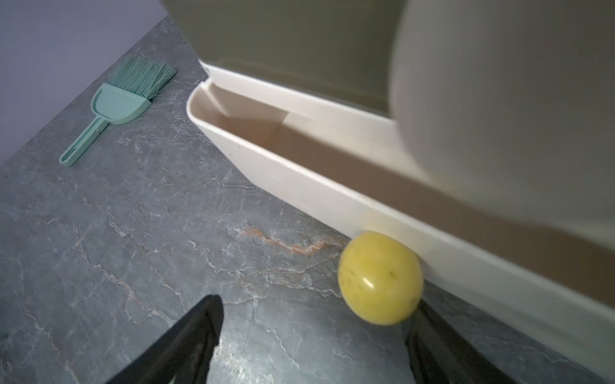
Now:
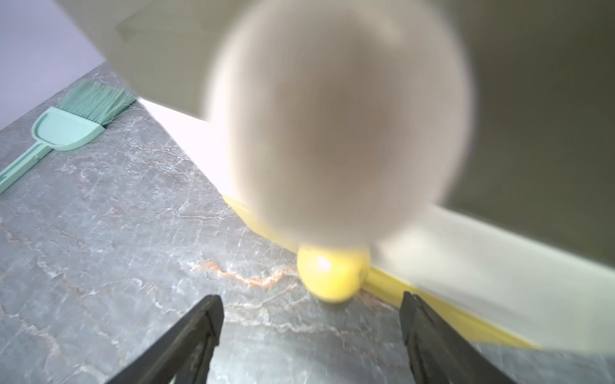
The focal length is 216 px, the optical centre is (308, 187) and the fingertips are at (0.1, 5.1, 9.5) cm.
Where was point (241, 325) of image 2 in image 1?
[286, 287]
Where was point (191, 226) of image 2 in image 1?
[235, 195]
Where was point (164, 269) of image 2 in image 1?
[214, 234]
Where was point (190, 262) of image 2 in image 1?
[237, 228]
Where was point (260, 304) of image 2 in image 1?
[304, 270]
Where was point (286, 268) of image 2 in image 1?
[327, 237]
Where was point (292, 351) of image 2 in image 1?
[336, 314]
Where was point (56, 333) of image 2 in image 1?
[130, 283]
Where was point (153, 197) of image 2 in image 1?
[199, 168]
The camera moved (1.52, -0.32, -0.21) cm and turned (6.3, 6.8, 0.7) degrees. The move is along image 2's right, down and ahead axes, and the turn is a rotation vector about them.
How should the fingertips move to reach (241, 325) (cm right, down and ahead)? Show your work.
Match in image 1: (286, 287)
Lens distortion: small
With the camera's turn undone = (286, 287) rotated by (-6.3, -6.8, -0.7) degrees = (259, 320)
Disparity in x = 259 - 241 = 18 px
Pixels from centre = 259 - 308 = -49 px
Depth = (focal length × move right - pixels from centre × move ahead) / disparity = (216 × 1.52 - (-49) × (-0.21)) / 18 = (328.32 - 10.29) / 18 = 318.03 / 18 = 17.7 cm
Right of the camera ≈ -5.5 cm
Down from the camera ≈ 10.6 cm
From the fingertips = (right, down, depth) - fingertips = (-5.5, 10.6, 17.7) - (0.1, 5.1, 9.5) = (-5.6, 5.5, 8.2) cm
Between the fingers? no
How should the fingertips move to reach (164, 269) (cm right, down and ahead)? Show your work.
Match in image 1: (214, 234)
Lens distortion: small
With the camera's turn undone = (214, 234) rotated by (-6.3, -6.8, -0.7) degrees = (179, 265)
Disparity in x = 179 - 164 = 15 px
Pixels from centre = 179 - 308 = -129 px
Depth = (focal length × move right - pixels from centre × move ahead) / disparity = (216 × 1.52 - (-129) × (-0.21)) / 15 = (328.32 - 27.09) / 15 = 301.23 / 15 = 20.1 cm
Right of the camera ≈ -13.5 cm
Down from the camera ≈ 7.2 cm
From the fingertips = (right, down, depth) - fingertips = (-13.5, 7.2, 20.1) - (0.1, 5.1, 9.5) = (-13.6, 2.1, 10.6) cm
Between the fingers? no
